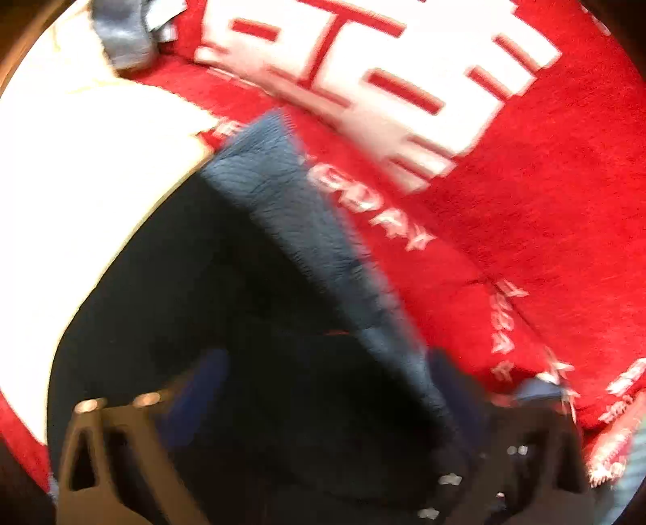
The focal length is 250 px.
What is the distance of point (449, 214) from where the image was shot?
26.1 centimetres

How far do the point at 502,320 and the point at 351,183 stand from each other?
0.944ft

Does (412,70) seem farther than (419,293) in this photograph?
No

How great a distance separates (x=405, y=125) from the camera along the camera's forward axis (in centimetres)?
21.0

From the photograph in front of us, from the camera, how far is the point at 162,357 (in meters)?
0.12

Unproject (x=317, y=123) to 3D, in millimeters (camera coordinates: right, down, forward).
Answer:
(-9, -180, 259)

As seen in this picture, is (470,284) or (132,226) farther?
(470,284)

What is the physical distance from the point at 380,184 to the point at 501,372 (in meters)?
0.29

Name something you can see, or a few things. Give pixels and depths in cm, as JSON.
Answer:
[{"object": "red cushion", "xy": [525, 226], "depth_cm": 20.5}]

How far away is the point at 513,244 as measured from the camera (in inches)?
8.93

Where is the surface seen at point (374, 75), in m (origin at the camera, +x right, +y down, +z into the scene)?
(0.048, -0.192, 0.180)

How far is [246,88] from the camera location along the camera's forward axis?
24.5 centimetres

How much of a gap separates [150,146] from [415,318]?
0.994ft

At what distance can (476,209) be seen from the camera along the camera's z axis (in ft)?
0.77

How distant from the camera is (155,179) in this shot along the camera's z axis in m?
0.15

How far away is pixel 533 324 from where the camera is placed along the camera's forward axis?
276mm

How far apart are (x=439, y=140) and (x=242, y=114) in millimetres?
213

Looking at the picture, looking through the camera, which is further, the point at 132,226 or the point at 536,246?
the point at 536,246
